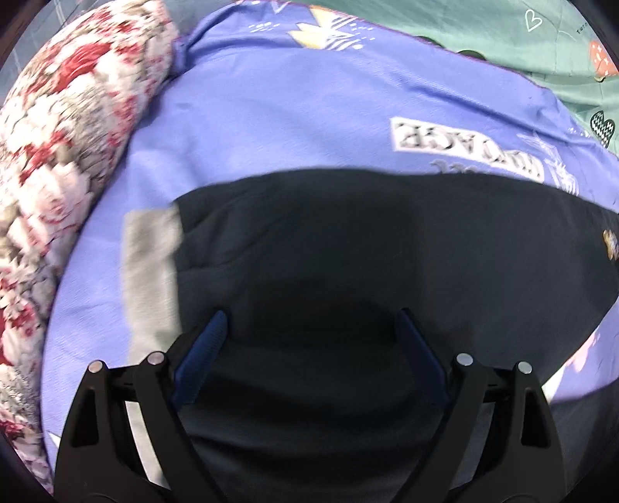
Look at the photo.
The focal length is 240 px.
Quick one: depth of the spot at (x=348, y=199), in cm?
12.0
Where along the depth axis is the purple bedsheet at (x=290, y=108), counting from the camera, in cm?
17.5
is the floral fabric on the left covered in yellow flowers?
no, its flowers are red and pink
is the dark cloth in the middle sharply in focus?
no, it looks a bit soft and blurry
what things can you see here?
dark cloth, purple printed fabric, floral fabric, green heart-print fabric, gripper fingers
Distance to the spot at (x=206, y=74) exceeds distance to the spot at (x=460, y=284) by how much, in cm?
10.3
